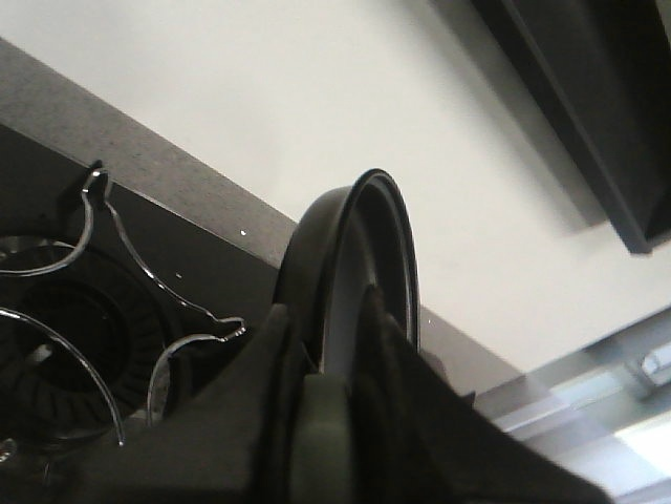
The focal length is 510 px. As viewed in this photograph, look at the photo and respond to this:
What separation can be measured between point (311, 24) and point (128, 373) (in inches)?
12.60

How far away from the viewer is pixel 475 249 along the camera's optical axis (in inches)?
29.92

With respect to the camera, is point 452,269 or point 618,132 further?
point 452,269

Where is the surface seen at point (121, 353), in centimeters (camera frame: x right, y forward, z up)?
(-12.9, 31.1, -7.5)

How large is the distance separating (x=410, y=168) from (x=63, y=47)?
0.371 metres

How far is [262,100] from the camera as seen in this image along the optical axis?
1.662ft

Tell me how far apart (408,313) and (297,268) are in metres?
0.136

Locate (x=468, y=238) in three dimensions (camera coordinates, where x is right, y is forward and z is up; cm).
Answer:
(18.9, 73.6, -1.5)

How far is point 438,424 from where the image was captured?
0.233 feet

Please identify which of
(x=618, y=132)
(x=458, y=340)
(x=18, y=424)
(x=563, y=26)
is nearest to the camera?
(x=18, y=424)

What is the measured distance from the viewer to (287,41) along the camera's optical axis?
0.463 metres

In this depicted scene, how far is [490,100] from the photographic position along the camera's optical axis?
551 millimetres

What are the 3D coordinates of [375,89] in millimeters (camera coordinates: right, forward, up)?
(40, 517, 139)

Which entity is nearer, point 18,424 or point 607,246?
point 18,424

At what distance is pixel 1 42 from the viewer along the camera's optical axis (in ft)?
1.352

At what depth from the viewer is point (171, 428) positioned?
0.067m

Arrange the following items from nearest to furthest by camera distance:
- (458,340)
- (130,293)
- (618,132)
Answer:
(130,293) < (618,132) < (458,340)

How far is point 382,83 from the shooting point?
0.513m

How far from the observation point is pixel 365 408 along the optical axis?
98 mm

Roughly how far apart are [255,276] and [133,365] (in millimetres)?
212

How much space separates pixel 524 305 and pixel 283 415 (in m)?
0.902

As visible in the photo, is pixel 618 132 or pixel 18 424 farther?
pixel 618 132

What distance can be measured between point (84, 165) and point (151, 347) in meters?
0.163
